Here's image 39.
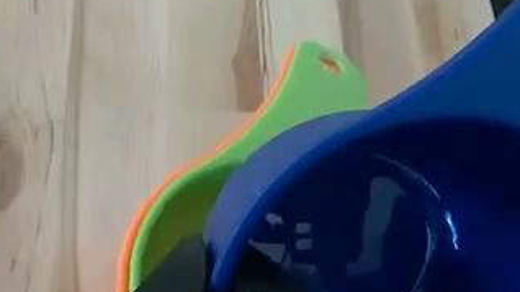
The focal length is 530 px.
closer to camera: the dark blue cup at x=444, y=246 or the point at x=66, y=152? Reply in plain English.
The dark blue cup at x=444, y=246 is nearer.
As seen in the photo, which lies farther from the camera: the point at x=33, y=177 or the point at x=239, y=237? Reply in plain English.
The point at x=33, y=177, by depth.
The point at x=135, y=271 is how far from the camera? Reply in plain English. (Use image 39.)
Somewhere near 14.4 centimeters.
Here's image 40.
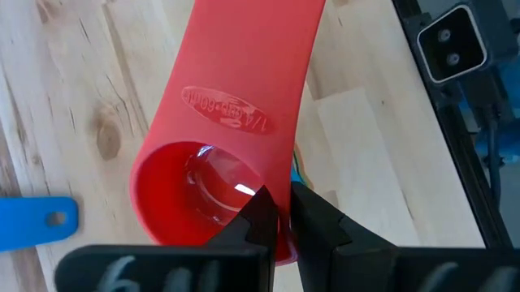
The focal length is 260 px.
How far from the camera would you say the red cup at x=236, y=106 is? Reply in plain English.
It's 8.5 centimeters away.
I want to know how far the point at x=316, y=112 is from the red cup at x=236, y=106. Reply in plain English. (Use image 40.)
Estimated: 13.3 centimeters.
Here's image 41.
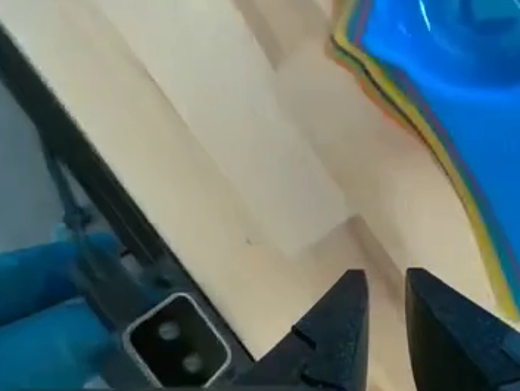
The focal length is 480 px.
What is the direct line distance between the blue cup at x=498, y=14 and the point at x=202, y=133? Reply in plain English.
They're about 14.9 centimeters apart.
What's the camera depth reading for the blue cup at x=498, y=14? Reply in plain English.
That's 10.9 centimeters.
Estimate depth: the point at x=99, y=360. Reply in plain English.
The point at x=99, y=360 sits about 22.2 centimeters away.
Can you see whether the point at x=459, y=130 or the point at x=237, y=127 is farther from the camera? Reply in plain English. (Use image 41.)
My answer is the point at x=237, y=127.
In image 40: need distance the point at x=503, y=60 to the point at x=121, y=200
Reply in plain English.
Around 27.4 centimeters, point to point.
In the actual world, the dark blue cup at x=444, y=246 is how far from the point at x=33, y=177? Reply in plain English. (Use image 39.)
About 14.7 centimeters apart.
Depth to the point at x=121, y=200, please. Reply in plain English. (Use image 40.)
18.7 centimeters.
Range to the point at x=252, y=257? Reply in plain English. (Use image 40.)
That's 3.5 centimeters.
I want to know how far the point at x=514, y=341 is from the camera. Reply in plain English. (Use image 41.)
About 6.4 centimeters.
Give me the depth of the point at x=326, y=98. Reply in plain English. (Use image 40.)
I'd estimate 20.9 centimeters.
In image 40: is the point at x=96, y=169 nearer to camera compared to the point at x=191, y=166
nope
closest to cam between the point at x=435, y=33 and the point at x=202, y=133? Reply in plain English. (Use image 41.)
That's the point at x=435, y=33.
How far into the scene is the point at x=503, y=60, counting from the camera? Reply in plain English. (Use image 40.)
The depth is 16.8 centimeters.
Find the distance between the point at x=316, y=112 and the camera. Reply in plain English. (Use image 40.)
Looks like 20.7 centimeters.
